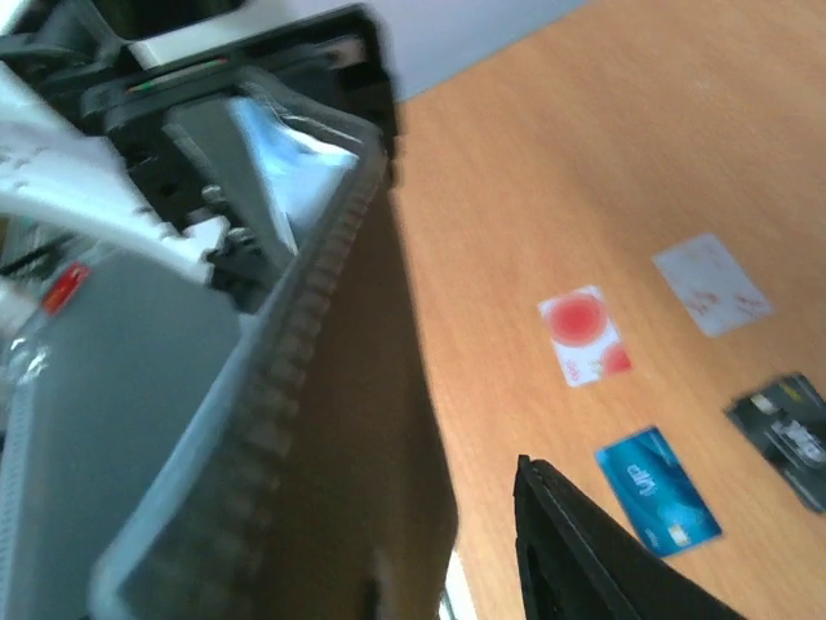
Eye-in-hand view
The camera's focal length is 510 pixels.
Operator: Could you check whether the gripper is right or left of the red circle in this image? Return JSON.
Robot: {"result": "left"}
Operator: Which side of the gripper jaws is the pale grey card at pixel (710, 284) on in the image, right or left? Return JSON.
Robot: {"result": "right"}
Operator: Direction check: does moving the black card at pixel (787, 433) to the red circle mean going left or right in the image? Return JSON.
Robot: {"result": "left"}
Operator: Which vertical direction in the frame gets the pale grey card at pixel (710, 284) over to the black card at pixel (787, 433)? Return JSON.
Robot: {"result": "down"}
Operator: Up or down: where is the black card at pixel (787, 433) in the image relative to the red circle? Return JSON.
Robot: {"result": "down"}
